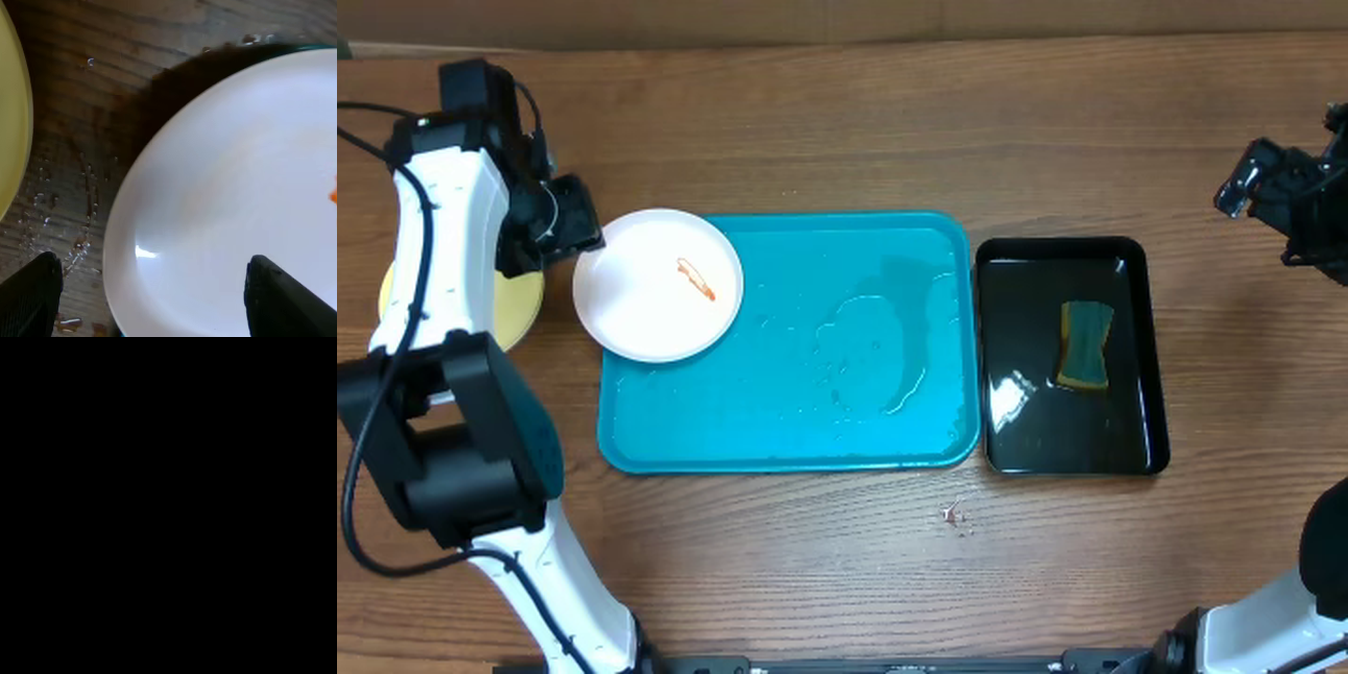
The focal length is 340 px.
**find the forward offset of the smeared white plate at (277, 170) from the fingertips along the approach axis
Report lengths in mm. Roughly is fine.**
77 millimetres.

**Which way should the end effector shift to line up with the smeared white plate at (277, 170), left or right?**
Right.

